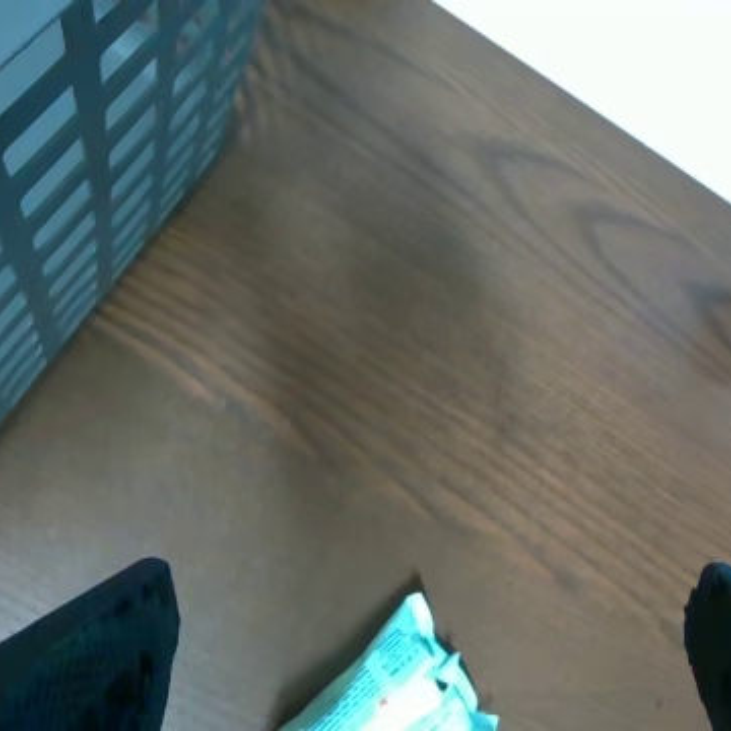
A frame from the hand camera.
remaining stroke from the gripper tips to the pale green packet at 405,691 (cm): 15.3
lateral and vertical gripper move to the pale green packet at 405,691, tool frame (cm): left by 1.0, then down by 21.9
